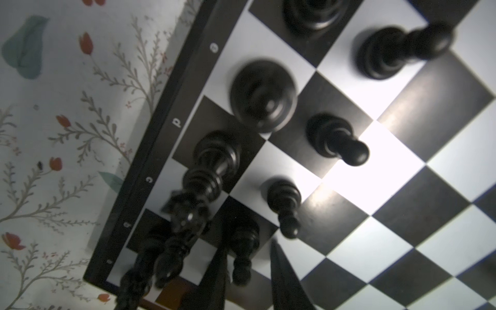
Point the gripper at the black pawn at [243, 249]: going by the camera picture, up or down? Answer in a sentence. For pointing at the black pawn at [243, 249], the required shift in the wrist image is up.
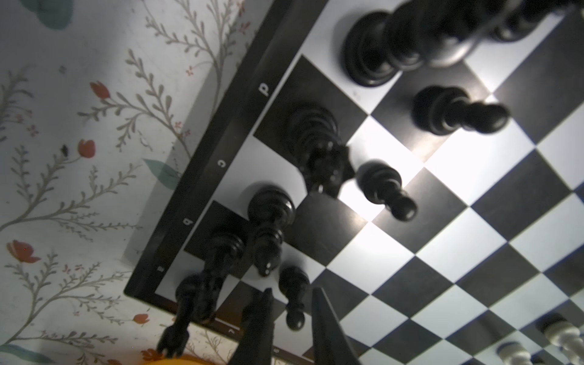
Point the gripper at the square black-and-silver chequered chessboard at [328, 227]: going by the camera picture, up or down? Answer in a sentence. For pointing at the square black-and-silver chequered chessboard, the required shift in the wrist image is up.
